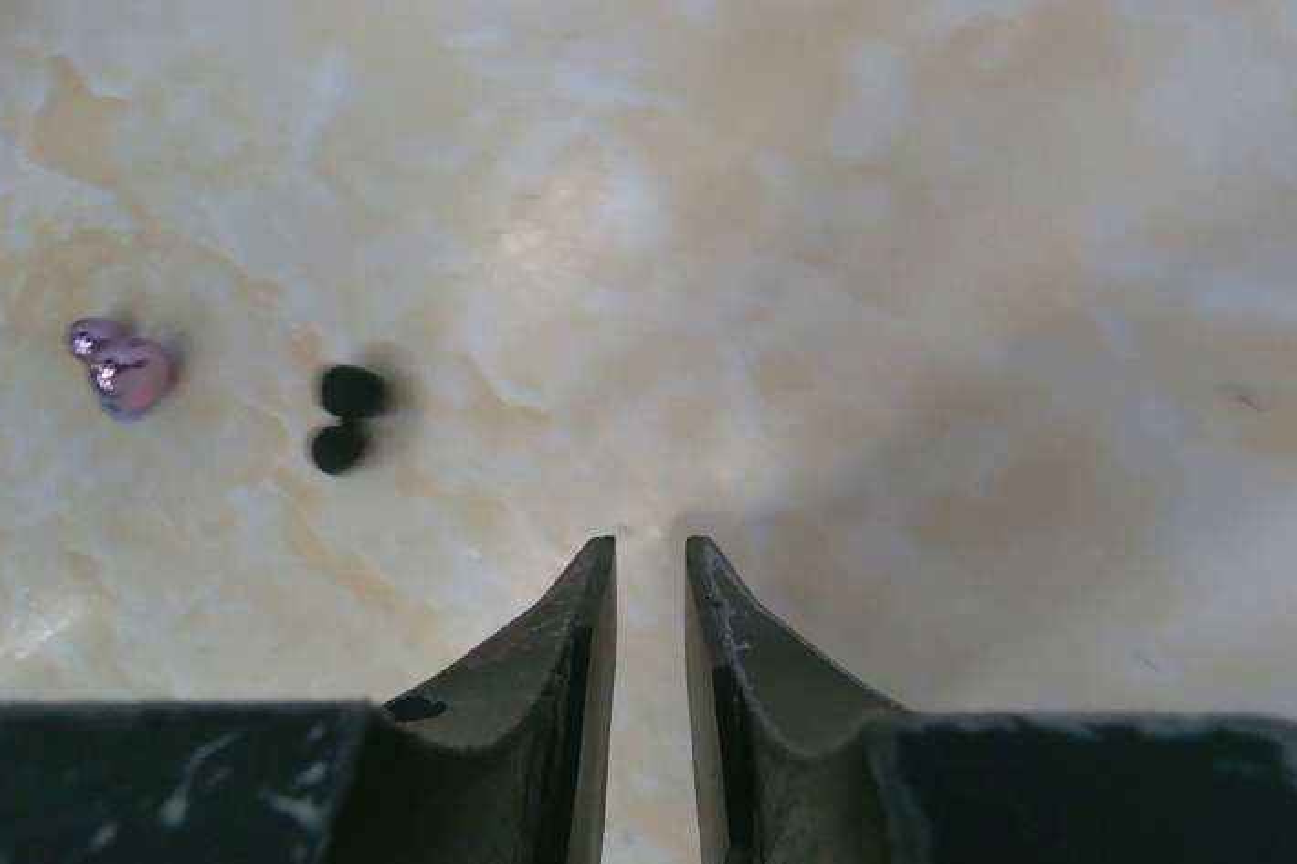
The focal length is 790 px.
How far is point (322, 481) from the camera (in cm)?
19.8
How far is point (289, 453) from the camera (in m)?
0.200
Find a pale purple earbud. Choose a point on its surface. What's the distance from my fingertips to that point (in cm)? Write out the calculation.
Where the fingertips would meet: pixel (651, 553), depth ~ 14.9 cm
Pale purple earbud: pixel (132, 366), depth ~ 19.7 cm
Ahead = object depth - fingertip depth = 19.7 - 14.9 = 4.8 cm
Right of the fingertips ~ -13.2 cm
Down from the fingertips ~ -4.0 cm
Straight-line distance = sqrt(ahead**2 + right**2 + down**2) = sqrt(4.8**2 + (-13.2)**2 + (-4.0)**2) = 14.6 cm
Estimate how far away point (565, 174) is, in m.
0.185
